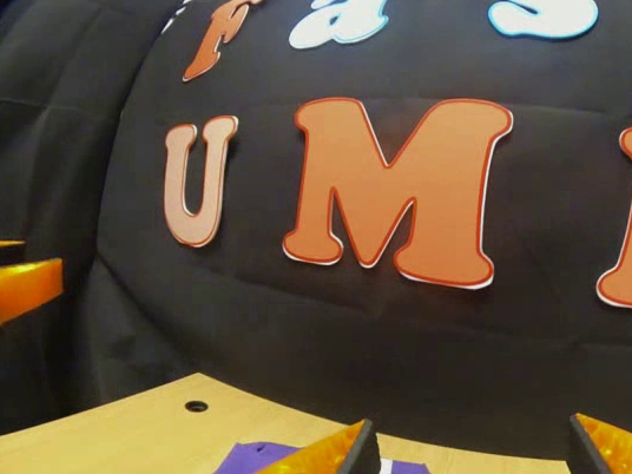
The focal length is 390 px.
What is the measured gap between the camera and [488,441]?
1.742ft

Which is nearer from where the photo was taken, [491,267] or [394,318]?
[491,267]

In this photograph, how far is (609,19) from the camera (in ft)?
1.14

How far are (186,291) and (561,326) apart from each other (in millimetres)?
768

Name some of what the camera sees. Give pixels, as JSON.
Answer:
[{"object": "wooden table", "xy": [92, 451]}]

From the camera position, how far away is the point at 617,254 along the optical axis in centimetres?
37.8

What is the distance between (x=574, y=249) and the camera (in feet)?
1.34

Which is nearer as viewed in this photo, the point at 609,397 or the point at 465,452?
the point at 609,397

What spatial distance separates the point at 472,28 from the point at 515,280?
0.44 meters

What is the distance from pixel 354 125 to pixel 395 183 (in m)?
0.13

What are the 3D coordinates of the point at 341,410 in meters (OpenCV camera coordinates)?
(0.027, 0.383, 0.680)

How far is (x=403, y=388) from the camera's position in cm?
59.3

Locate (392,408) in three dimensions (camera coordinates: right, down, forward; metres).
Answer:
(0.118, 0.353, 0.617)

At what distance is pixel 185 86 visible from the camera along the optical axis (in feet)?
2.84

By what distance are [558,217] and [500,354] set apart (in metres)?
0.25

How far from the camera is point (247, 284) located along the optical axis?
0.73 meters

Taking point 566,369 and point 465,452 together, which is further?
point 465,452

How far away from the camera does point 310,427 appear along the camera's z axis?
0.67m
